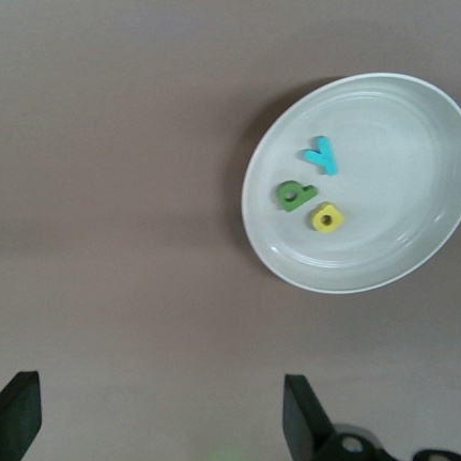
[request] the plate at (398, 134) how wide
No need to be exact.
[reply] 20 centimetres
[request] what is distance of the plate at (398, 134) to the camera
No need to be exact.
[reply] Close to 35 centimetres.
